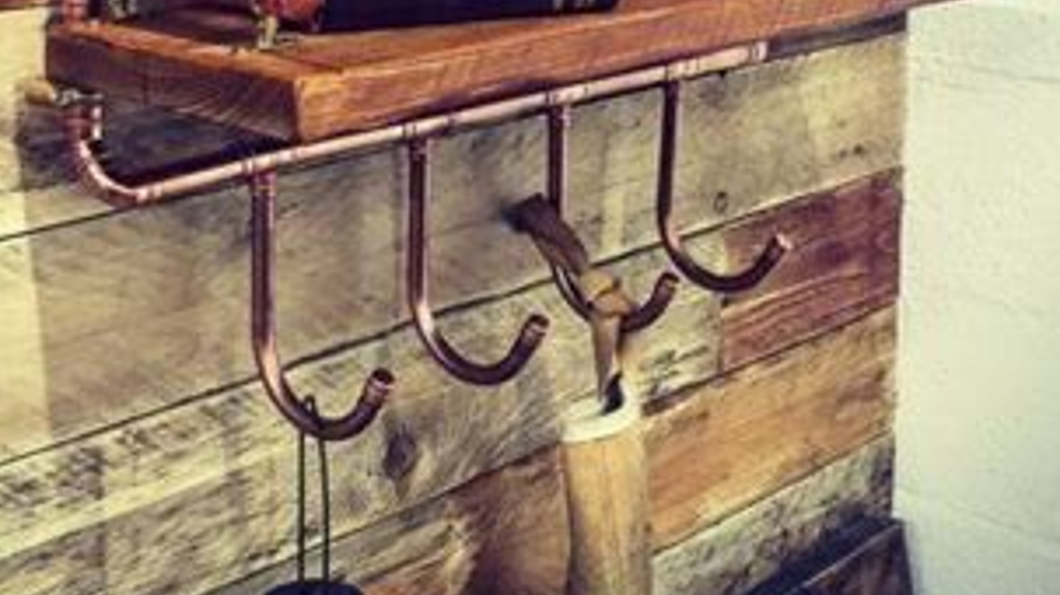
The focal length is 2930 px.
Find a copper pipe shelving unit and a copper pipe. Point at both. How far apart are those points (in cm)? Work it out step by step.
Copper pipe shelving unit: pixel (470, 64), depth ≈ 156.5 cm
Copper pipe: pixel (358, 141), depth ≈ 168.9 cm
Offset in the image plane ≈ 7.6 cm
Depth offset = 168.9 - 156.5 = 12.4 cm
Total distance = √(offset in the image plane² + depth offset²) = √(7.6² + 12.4²) = 14.5 cm
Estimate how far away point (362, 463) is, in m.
1.883
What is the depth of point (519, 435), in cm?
199.6
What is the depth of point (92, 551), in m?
1.733
